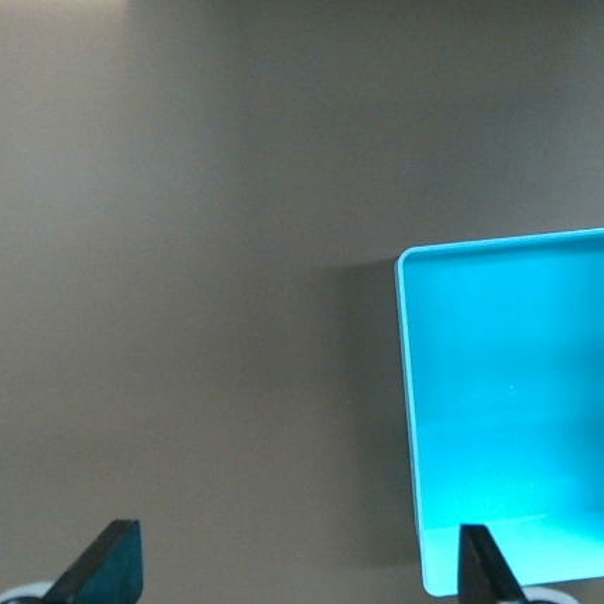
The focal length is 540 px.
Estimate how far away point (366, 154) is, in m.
0.512
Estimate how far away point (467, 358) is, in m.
0.549
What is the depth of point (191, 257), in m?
0.524
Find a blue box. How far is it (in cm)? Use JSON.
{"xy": [541, 339], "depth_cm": 54.8}
